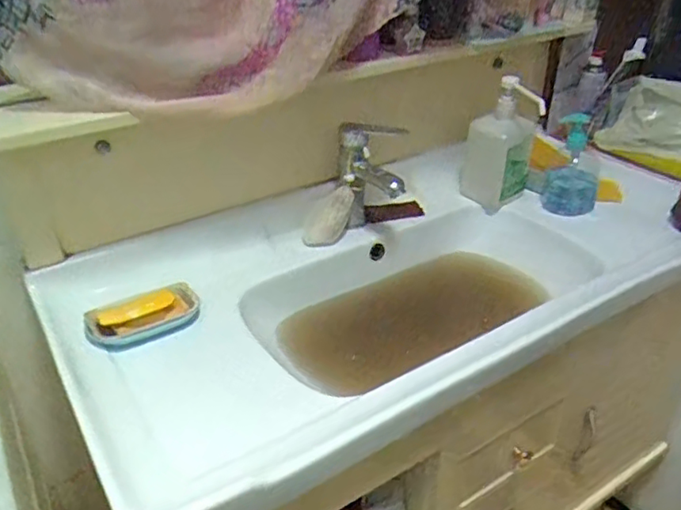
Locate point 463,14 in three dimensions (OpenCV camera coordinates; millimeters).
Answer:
(231, -452, 1129)

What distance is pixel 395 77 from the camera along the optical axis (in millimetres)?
1078

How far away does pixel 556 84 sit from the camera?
4.504 ft

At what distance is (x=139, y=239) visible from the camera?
88.4 cm

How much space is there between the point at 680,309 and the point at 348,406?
59.0 cm

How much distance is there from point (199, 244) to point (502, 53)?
69.4cm

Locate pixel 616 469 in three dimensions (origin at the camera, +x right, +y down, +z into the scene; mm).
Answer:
(557, 433, 1202)

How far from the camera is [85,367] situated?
2.306 feet

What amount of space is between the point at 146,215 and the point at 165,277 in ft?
0.33

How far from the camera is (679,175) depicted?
1.21 meters

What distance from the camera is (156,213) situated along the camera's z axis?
894 mm

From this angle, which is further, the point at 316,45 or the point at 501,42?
the point at 501,42

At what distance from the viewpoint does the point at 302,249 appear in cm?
98.8

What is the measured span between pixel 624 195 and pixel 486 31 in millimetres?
412

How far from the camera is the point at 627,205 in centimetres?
111.3

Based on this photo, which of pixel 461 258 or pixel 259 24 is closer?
pixel 259 24

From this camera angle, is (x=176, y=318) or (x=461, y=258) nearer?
(x=176, y=318)

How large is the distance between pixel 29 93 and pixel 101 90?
8.0 centimetres

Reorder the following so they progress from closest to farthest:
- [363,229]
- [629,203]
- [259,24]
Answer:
[259,24] → [363,229] → [629,203]

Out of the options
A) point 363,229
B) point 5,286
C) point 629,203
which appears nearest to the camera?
point 5,286

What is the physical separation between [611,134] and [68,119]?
95.9 centimetres

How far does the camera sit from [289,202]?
960 mm

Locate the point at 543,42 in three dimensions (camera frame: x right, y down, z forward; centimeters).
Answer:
(39.5, -41.4, 116.8)
